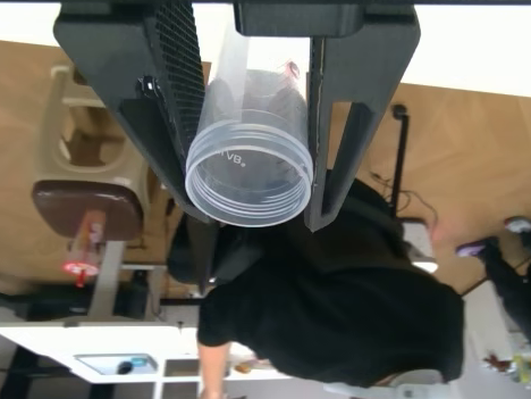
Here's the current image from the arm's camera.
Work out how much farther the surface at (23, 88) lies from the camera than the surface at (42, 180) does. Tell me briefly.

0.27 metres behind.

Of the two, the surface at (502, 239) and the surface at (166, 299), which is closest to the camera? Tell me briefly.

The surface at (502, 239) is closest.

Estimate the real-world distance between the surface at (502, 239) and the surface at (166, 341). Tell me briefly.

Just about 2.16 metres.

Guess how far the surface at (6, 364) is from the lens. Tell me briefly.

It's 2.70 metres away.

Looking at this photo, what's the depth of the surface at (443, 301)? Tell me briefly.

Estimated at 0.83 metres.

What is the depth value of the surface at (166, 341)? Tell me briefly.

About 1.44 metres.

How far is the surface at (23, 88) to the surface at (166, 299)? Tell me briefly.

Looks like 2.19 metres.

